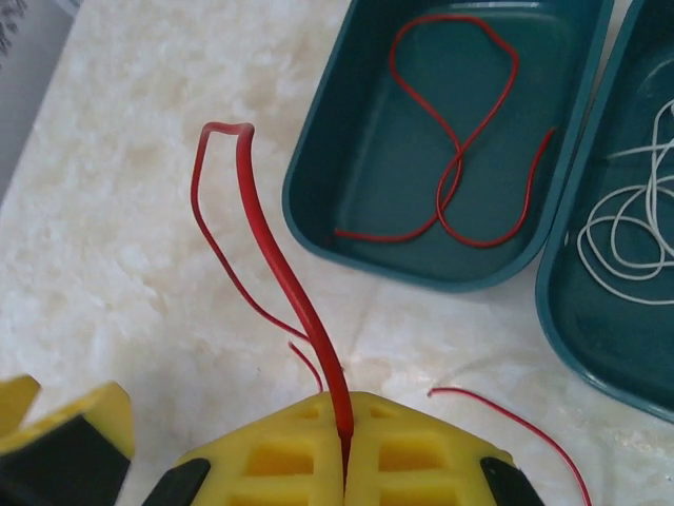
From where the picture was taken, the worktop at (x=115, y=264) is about 413 millimeters away.
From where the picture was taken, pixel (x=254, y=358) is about 328 millimeters away.
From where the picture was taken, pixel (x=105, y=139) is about 469 millimeters away.
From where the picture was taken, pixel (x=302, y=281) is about 328 millimeters away.
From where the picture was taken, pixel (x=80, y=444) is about 176 millimeters away.
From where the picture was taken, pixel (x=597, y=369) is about 235 millimeters away.
